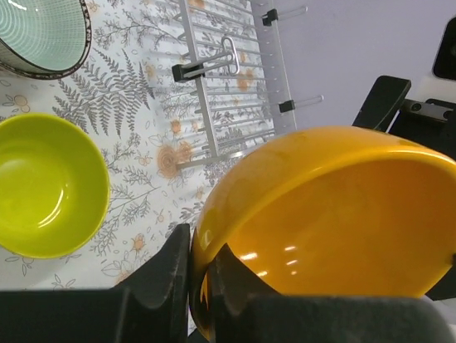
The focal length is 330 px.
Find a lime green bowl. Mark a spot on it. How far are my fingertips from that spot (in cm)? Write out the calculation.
Where the fingertips would meet: at (197, 234), depth ≈ 14.9 cm
Lime green bowl: at (38, 181), depth ≈ 28.9 cm
Forward = object depth − fingertip depth = 28.9 − 14.9 = 14.0 cm
Right of the fingertips ≈ -14.4 cm
Down from the fingertips ≈ -3.0 cm
Straight-line distance = √(forward² + right² + down²) = √(14.0² + (-14.4)² + (-3.0)²) = 20.3 cm
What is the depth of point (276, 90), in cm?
73.3
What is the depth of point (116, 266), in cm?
36.0
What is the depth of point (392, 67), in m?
0.610
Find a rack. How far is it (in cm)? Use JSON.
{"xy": [239, 109], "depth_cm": 60.8}
